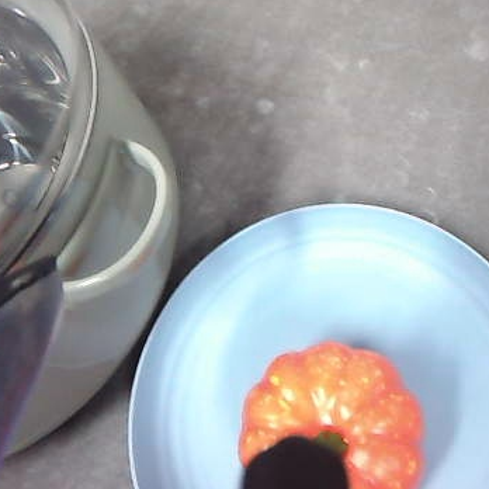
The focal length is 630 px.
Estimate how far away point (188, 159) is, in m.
0.41
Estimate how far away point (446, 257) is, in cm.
33.0
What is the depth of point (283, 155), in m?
0.40
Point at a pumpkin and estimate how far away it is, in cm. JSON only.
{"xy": [333, 399], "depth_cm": 26.2}
